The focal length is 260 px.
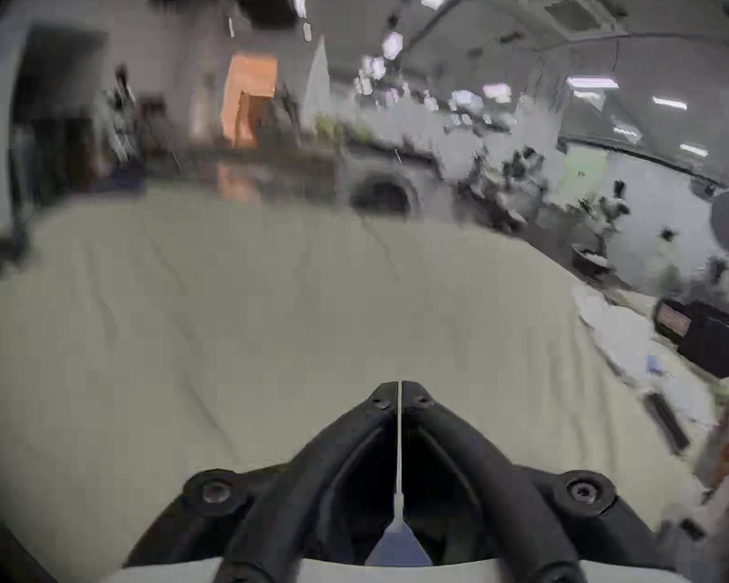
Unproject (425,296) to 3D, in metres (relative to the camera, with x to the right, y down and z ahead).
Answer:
(0.124, 0.011, 0.522)

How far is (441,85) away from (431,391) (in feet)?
27.953

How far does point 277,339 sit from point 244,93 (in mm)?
6748

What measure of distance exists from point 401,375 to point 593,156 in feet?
18.680

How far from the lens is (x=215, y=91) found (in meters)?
4.249

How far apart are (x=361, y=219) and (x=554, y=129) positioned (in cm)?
724.9

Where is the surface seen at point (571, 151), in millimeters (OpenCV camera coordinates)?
(4236, -2839, 3719)

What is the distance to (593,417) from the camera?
0.285 metres

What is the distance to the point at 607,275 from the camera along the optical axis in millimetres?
2796

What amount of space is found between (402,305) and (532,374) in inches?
10.55

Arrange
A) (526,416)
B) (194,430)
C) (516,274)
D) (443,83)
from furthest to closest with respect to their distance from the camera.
(443,83)
(516,274)
(526,416)
(194,430)

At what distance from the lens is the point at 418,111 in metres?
6.324

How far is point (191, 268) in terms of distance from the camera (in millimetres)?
431

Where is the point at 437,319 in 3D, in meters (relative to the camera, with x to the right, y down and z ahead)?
(0.132, 0.052, 0.465)

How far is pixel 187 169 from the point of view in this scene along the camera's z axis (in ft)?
3.891

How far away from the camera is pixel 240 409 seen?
0.257m

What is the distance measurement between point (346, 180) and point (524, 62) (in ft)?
24.545

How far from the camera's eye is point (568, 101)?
4.150 metres

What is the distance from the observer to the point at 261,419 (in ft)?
0.837

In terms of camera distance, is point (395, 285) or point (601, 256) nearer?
point (395, 285)

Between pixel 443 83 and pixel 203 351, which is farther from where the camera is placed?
pixel 443 83

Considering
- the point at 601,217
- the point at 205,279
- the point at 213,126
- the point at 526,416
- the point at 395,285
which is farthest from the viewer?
the point at 213,126

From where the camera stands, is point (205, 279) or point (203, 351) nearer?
point (203, 351)
